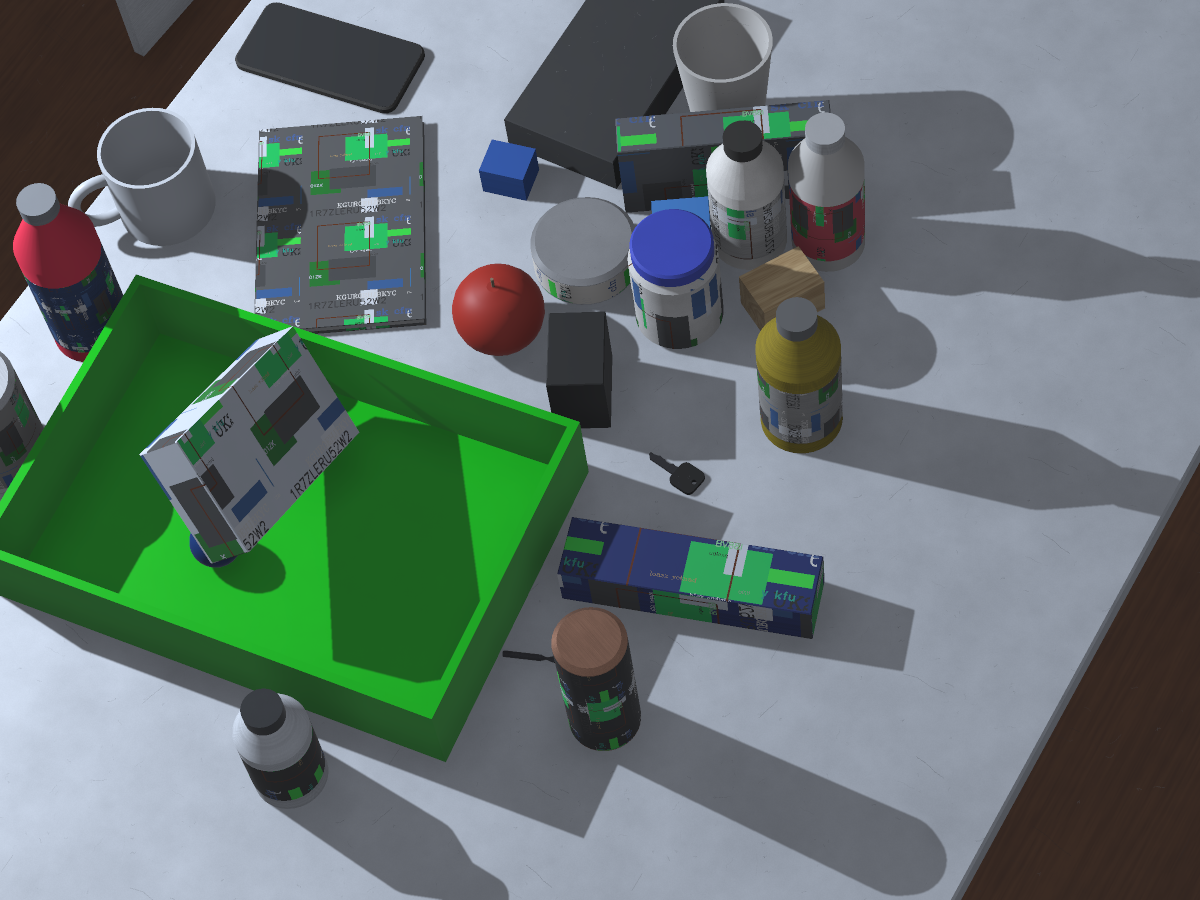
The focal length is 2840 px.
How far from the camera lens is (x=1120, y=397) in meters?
2.170

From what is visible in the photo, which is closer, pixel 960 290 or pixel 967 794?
pixel 967 794

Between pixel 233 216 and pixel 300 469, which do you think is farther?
pixel 233 216

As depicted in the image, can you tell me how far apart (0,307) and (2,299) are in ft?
0.035

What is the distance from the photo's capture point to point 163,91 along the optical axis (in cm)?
329.3

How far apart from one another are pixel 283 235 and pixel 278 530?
269 millimetres

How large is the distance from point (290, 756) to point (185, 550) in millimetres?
247

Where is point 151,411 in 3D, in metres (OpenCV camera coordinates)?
(-0.353, -0.030, 2.237)

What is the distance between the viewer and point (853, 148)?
2.163 meters

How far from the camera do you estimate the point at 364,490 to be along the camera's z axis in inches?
85.97

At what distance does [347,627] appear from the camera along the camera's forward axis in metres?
2.125

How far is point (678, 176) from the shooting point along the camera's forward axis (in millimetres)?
2255

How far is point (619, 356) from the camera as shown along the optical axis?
2228 millimetres

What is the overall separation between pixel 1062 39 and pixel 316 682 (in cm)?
83.3

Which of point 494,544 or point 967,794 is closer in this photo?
point 967,794

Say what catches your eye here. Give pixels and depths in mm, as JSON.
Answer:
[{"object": "bottle", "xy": [65, 269], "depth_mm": 2160}, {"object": "block", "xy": [780, 286], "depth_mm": 2203}]

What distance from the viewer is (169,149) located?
2.333 meters

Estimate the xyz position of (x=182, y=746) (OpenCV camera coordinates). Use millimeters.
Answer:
(-307, 218, 2091)
